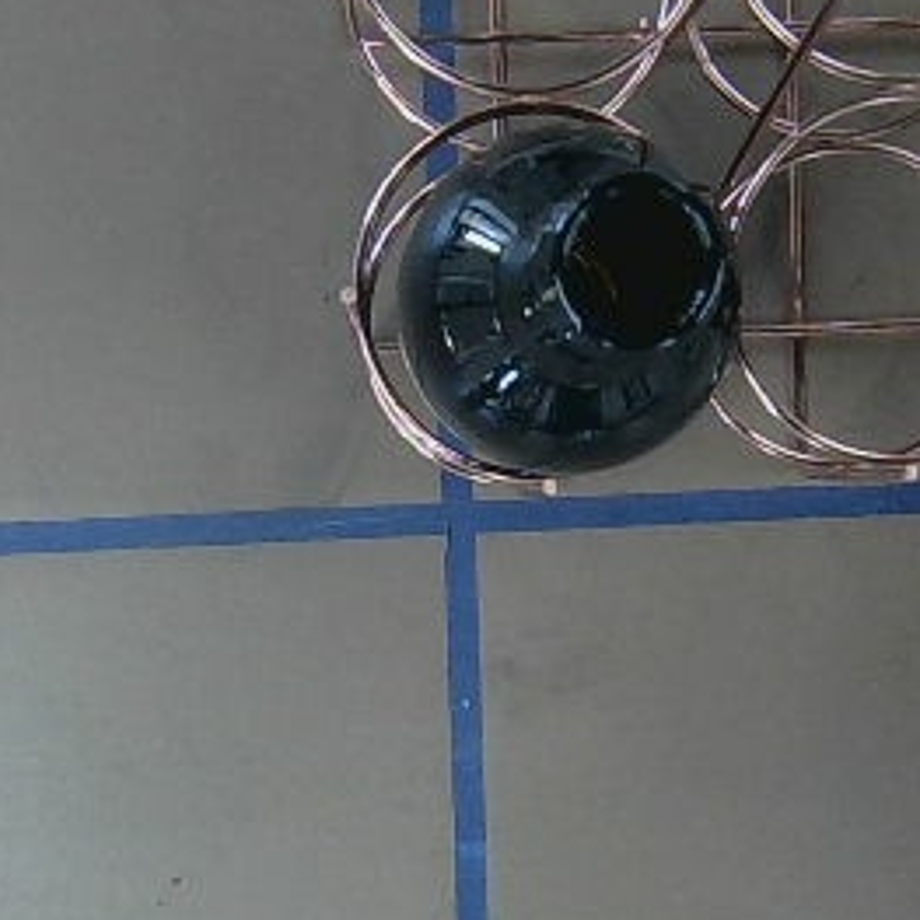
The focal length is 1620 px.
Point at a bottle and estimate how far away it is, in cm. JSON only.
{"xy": [564, 271], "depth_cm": 23.7}
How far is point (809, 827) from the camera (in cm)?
50.6
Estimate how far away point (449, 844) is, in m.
0.506
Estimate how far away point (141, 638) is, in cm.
49.8
